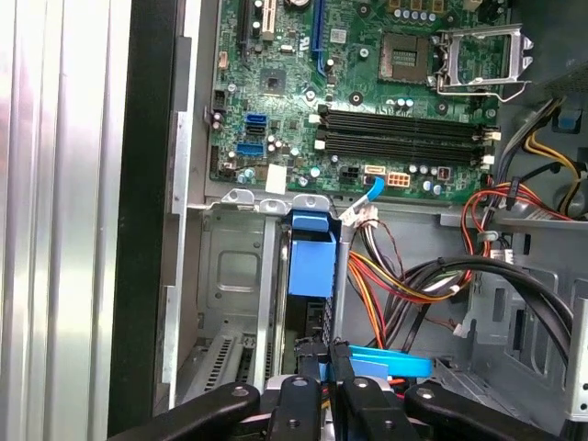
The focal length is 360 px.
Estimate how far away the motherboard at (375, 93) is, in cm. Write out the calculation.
True size: about 24.4 cm
Edge pixels: (214, 82), (498, 102)
Size in the image = sqrt((498 - 214)^2 + (102 - 82)^2) = 285 px
Depth = focal length * true size / size in the image = 360 * 24.4 / 285 = 30.8 cm
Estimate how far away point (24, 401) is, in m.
0.329
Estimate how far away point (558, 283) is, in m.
0.234
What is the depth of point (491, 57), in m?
0.310
